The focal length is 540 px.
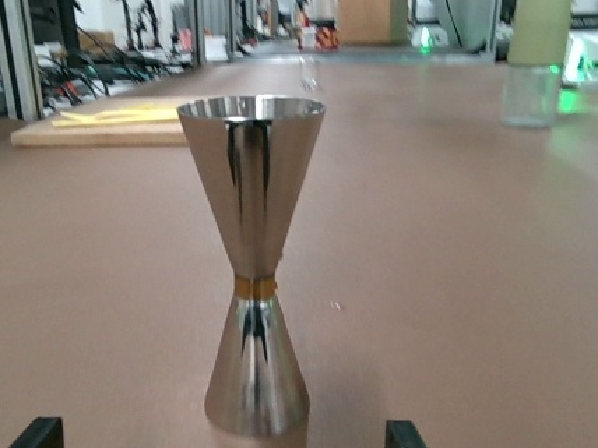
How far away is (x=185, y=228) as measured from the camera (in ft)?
1.289

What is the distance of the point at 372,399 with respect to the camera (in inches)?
8.46

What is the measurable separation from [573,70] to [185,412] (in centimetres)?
121.5

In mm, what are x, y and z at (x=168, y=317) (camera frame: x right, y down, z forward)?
(-67, 48, 272)

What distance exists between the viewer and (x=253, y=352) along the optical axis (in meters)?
0.198

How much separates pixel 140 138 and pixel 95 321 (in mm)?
429

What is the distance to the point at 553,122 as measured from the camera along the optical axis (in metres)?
0.761

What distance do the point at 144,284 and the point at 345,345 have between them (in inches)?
4.93

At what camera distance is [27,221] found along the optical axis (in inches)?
15.91

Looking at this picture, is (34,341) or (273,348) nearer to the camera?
(273,348)

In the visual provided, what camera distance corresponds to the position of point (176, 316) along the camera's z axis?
27.2cm

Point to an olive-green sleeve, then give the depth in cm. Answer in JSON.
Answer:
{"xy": [538, 30], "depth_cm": 71.1}

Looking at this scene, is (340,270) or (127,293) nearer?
(127,293)

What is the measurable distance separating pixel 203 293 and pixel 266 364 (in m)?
0.104

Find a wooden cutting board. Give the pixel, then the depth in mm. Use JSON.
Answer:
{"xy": [102, 133], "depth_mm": 651}

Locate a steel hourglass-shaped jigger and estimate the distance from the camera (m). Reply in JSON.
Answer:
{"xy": [256, 268], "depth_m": 0.183}

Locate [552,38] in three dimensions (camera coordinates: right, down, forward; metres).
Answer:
(0.322, -0.237, 0.710)

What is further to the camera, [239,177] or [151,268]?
[151,268]

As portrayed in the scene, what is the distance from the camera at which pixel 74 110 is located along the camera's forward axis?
803 mm

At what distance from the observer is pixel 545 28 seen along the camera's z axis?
27.86 inches
